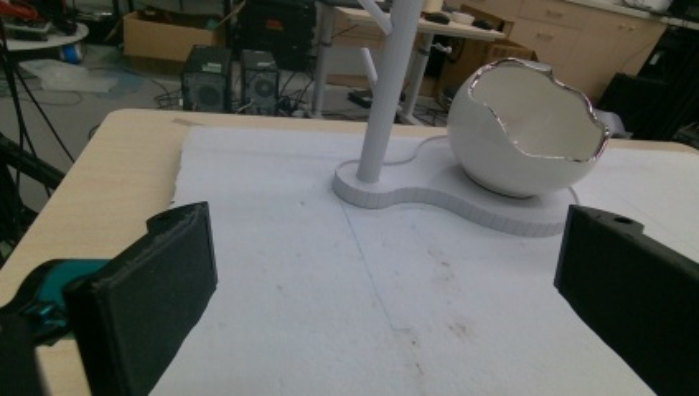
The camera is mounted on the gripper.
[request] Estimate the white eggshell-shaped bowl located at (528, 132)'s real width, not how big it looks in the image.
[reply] It's about 12.6 centimeters across.
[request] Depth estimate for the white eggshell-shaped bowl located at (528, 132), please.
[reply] 38.0 centimeters.
